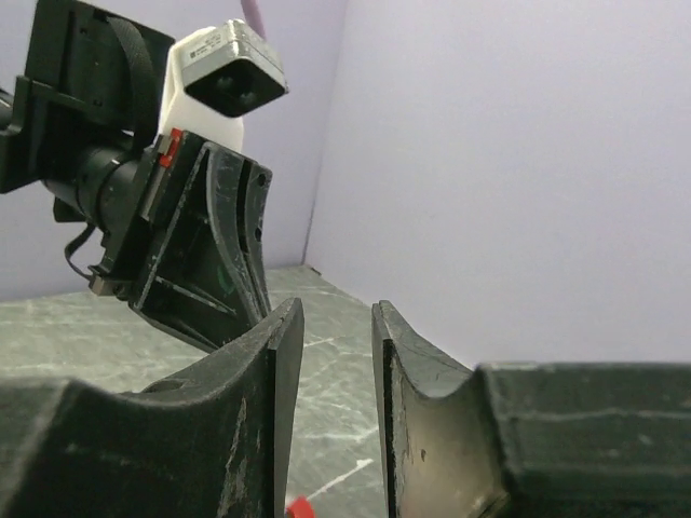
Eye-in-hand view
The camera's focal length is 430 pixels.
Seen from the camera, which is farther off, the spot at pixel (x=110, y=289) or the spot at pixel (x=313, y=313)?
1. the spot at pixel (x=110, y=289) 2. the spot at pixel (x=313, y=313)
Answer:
2. the spot at pixel (x=313, y=313)
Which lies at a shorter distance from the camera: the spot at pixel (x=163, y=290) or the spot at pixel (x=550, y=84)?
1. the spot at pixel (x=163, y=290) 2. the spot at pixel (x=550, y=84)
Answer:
1. the spot at pixel (x=163, y=290)
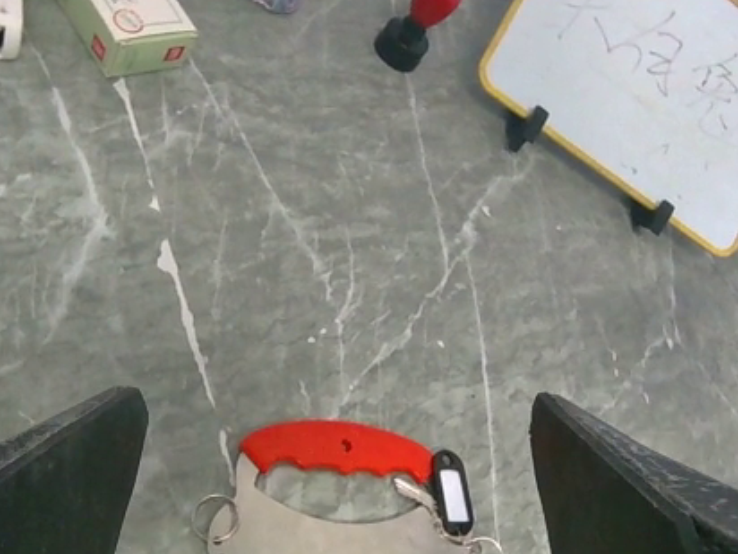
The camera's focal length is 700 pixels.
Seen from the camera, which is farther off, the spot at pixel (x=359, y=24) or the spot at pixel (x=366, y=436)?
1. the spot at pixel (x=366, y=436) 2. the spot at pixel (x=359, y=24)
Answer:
2. the spot at pixel (x=359, y=24)
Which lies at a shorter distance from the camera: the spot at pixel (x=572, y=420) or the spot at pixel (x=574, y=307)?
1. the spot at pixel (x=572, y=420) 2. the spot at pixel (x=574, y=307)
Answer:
1. the spot at pixel (x=572, y=420)
